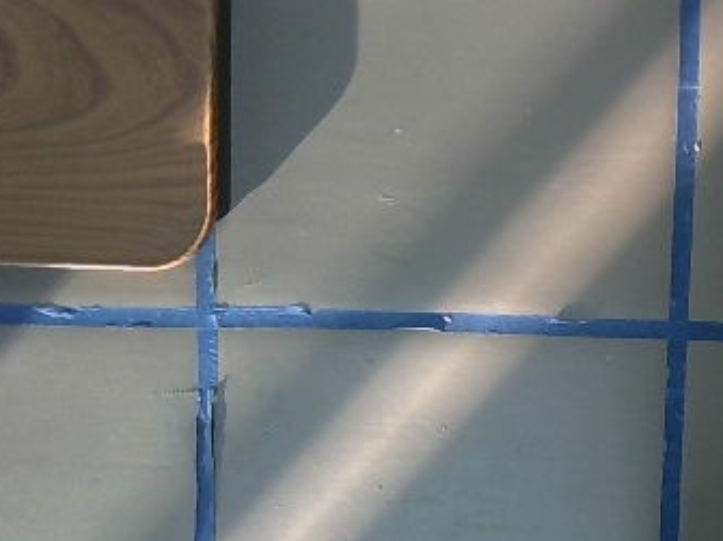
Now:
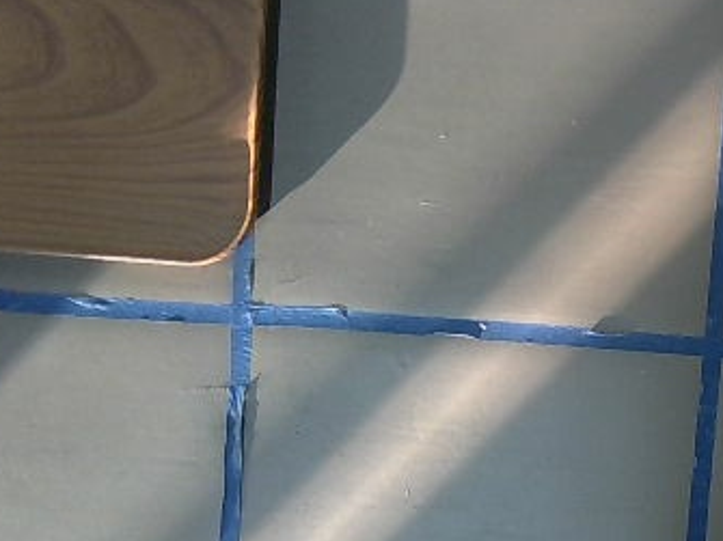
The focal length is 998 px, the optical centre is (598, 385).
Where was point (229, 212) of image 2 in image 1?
[188, 215]
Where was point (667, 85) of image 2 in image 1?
[620, 69]
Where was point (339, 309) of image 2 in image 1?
[303, 307]
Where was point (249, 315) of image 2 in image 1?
[214, 317]
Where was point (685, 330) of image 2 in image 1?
[649, 314]
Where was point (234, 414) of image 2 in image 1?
[203, 417]
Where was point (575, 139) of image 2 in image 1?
[530, 127]
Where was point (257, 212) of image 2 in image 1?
[217, 214]
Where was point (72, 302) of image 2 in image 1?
[38, 312]
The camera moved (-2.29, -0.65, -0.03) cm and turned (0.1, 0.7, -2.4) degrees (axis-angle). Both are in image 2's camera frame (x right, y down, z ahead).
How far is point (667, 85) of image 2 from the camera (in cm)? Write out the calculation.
Match in image 1: (620, 69)
Lens distortion: small
Corrected for the turn = (620, 69) rotated by (-0.1, -0.7, 2.4) degrees = (621, 72)
Parallax in x = 621 - 667 = -46 px
Pixels from centre = 621 - 598 = 23 px
Depth = (focal length * move right - pixels from centre * move ahead) / parallax = (998 * (-2.29) - 23 * (-0.03)) / (-46) = (-2285.42 - (-0.69)) / (-46) = -2284.73 / (-46) = 49.7 cm
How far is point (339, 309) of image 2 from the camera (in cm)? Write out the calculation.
Match in image 1: (303, 307)
Lens distortion: small
Corrected for the turn = (303, 307) rotated by (-0.1, -0.7, 2.4) degrees = (293, 296)
Parallax in x = 293 - 339 = -46 px
Pixels from centre = 293 - 598 = -305 px
Depth = (focal length * move right - pixels from centre * move ahead) / parallax = (998 * (-2.29) - (-305) * (-0.03)) / (-46) = (-2285.42 - 9.15) / (-46) = -2294.57 / (-46) = 49.9 cm
